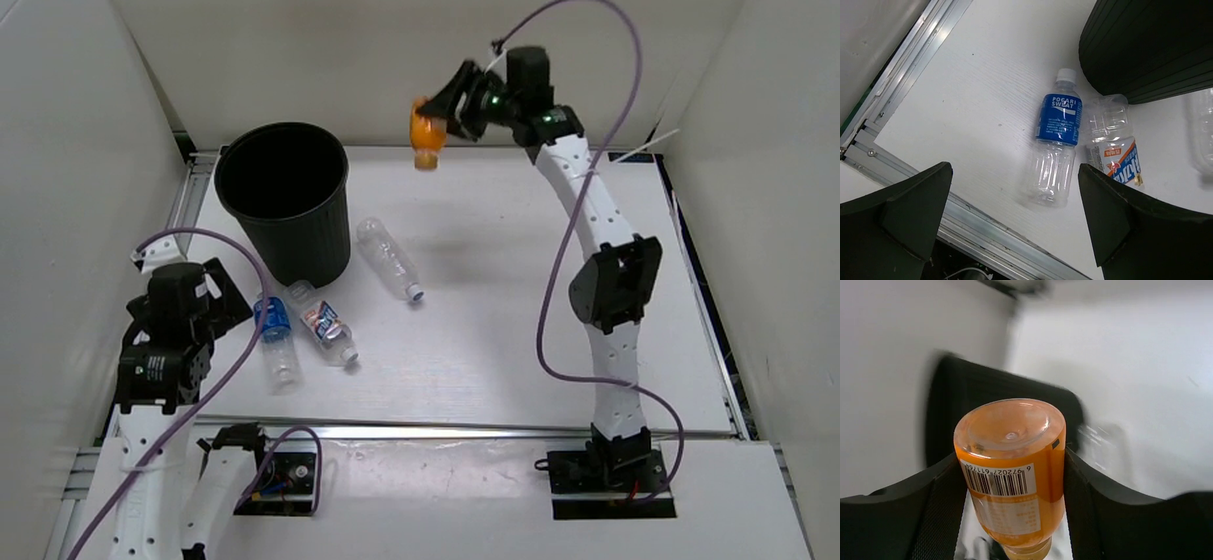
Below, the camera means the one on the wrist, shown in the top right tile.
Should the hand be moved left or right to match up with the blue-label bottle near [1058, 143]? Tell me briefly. Relative to the end effector, the blue-label bottle near [1058, 143] falls on the right.
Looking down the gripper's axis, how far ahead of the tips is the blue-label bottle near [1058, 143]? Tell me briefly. The gripper's remaining advance to be level with the blue-label bottle near [1058, 143] is 125 millimetres.
